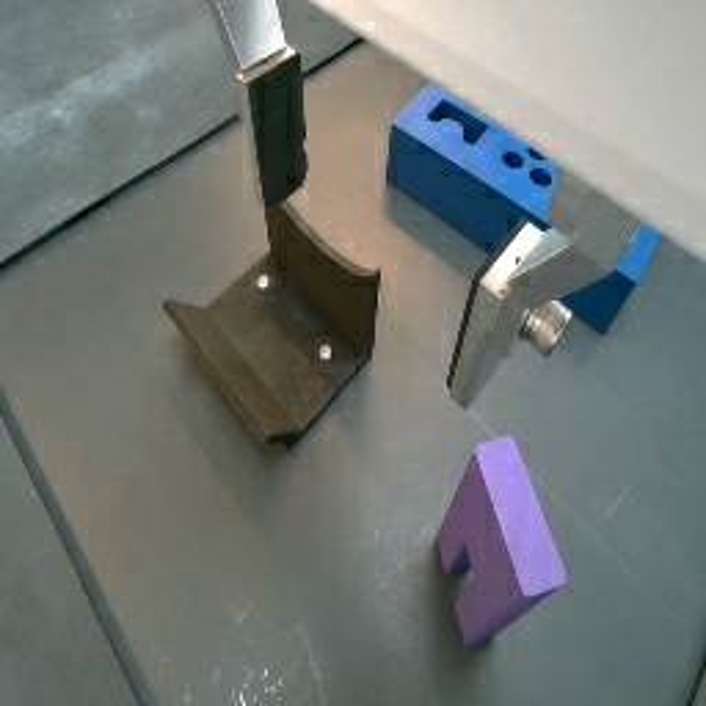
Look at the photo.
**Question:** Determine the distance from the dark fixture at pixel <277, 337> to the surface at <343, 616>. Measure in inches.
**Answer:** Roughly 6.4 inches

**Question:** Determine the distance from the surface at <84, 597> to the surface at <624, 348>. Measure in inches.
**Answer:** Roughly 16.3 inches

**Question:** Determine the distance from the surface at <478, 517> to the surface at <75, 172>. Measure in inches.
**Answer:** Roughly 16.4 inches

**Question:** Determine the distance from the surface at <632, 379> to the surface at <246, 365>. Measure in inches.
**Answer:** Roughly 12.0 inches

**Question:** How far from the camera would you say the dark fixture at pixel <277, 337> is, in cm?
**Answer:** Roughly 34.3 centimeters

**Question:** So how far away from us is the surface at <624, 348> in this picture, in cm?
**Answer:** Roughly 35.1 centimeters

